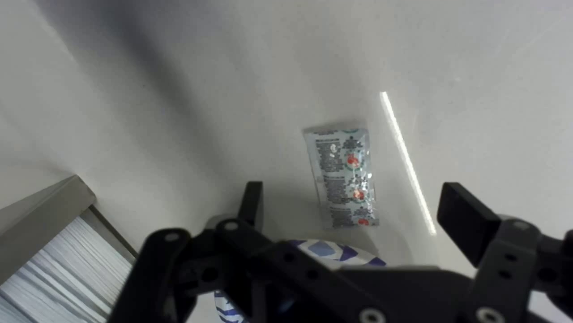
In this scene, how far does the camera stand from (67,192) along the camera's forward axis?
9.62 inches

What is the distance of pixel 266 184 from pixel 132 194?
10.9 cm

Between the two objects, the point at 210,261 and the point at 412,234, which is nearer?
the point at 210,261

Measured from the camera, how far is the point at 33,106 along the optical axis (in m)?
0.228

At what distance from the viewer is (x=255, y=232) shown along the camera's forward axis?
112 millimetres

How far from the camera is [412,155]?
19.6 cm

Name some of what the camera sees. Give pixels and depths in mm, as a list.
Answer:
- patterned bowl (324,248): 198 mm

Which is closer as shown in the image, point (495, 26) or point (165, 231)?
point (165, 231)

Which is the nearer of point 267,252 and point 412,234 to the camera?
point 267,252

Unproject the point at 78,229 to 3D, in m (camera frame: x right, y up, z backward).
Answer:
(-0.162, -0.051, -0.254)

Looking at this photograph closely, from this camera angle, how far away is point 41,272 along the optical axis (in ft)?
0.724

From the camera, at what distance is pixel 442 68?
169mm

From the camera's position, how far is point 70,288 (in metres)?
0.236

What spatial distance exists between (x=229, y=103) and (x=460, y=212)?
0.137m

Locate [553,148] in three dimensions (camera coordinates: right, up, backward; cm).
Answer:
(14.5, 0.8, -18.0)

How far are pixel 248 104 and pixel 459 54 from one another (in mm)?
117

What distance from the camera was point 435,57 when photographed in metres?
0.167

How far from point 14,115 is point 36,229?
0.084 m
